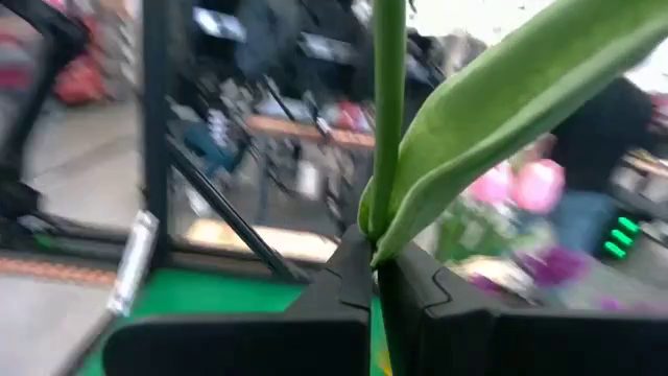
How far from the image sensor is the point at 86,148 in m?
3.277

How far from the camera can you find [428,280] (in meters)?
0.068

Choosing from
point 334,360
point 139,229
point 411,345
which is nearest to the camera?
point 334,360

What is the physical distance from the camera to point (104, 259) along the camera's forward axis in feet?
1.931

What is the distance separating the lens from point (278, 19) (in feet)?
0.770

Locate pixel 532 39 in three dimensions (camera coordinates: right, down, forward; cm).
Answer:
(4.5, -3.3, 7.5)

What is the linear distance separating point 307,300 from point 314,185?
2.750m

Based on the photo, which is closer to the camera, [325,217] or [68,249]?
[68,249]

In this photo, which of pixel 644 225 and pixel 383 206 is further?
pixel 644 225

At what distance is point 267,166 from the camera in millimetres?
1963

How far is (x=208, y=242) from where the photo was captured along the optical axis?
685mm

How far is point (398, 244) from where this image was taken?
0.084 meters

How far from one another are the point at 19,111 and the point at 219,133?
4.672 feet

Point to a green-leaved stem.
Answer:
[388, 125]

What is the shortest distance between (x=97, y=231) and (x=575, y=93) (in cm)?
76.6

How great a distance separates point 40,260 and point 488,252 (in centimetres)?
69.4

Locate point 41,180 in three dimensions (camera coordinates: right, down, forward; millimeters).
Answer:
(-2247, -38, 2594)

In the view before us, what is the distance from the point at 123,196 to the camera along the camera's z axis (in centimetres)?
254.6
